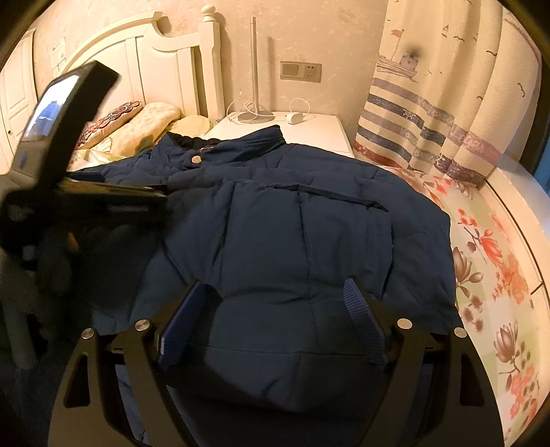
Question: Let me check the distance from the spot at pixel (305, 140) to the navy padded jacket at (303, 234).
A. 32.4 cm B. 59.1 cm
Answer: B

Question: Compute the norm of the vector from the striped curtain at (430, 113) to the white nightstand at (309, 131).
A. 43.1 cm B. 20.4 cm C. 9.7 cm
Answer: A

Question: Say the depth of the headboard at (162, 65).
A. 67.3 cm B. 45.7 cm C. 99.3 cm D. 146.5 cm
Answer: A

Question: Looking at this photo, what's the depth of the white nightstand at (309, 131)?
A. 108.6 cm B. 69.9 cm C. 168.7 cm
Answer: B

